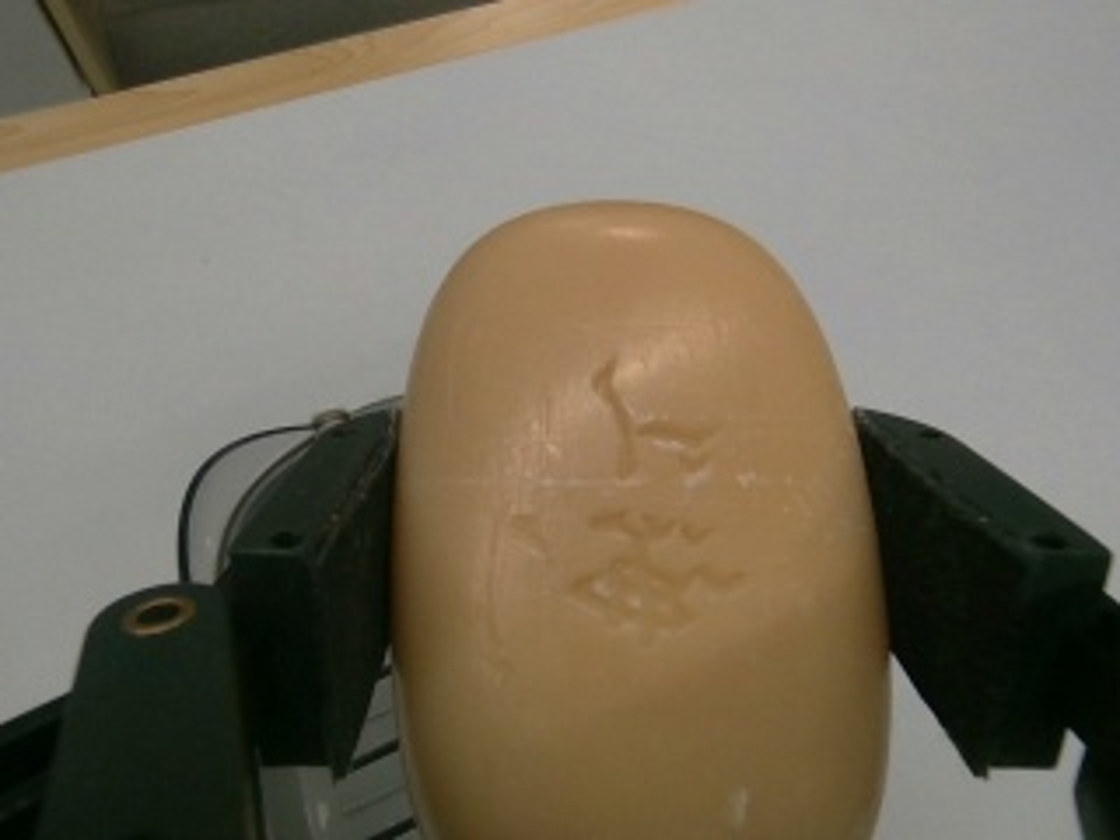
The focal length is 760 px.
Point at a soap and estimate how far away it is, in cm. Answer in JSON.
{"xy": [642, 621], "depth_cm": 7.4}
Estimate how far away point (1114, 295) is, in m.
0.287
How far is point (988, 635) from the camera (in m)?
0.071
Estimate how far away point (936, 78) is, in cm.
36.4
